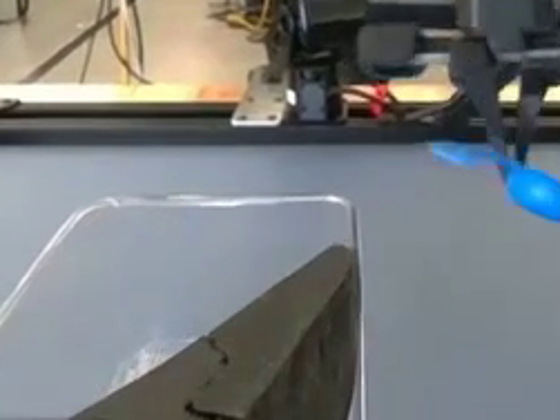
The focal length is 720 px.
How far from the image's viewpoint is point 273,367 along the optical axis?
0.232 ft

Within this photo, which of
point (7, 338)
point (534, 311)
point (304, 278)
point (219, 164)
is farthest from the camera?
point (219, 164)

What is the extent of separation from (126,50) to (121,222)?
0.985 m

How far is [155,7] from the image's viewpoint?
425.7 centimetres

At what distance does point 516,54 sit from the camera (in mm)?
410

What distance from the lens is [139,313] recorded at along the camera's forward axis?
0.440 metres

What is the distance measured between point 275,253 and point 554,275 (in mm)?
214

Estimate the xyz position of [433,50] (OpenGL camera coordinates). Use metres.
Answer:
(0.098, 0.102, -0.447)

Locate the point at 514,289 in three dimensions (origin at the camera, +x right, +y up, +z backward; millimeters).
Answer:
(165, -57, -496)

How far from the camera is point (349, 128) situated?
0.723 metres

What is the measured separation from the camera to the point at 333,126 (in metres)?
0.730

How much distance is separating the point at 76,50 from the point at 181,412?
4.022m

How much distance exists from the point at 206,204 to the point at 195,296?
55 mm

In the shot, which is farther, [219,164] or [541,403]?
[219,164]

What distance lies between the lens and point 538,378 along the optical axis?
0.417 m

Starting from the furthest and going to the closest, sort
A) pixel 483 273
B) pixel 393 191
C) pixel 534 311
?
pixel 393 191, pixel 483 273, pixel 534 311

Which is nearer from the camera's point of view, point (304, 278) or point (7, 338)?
point (304, 278)

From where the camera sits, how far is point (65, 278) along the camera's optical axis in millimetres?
406

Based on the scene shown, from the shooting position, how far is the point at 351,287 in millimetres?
95

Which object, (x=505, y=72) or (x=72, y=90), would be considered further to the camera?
(x=72, y=90)

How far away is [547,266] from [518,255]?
2.4 cm

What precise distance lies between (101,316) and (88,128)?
1.221 feet

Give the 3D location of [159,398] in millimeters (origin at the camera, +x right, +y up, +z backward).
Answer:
(-10, -16, -66)
